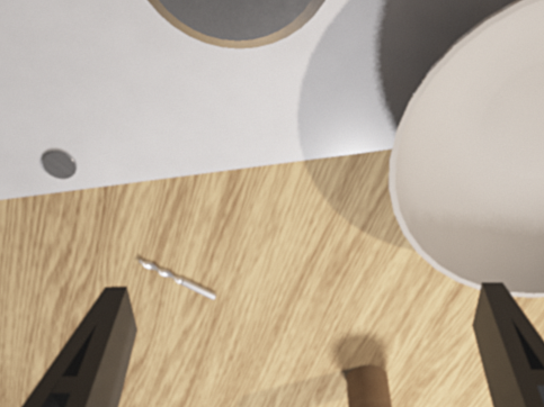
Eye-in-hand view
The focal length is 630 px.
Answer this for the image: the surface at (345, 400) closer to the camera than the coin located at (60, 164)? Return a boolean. False
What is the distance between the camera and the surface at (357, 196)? Maybe 0.364 meters.
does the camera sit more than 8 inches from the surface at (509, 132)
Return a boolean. True
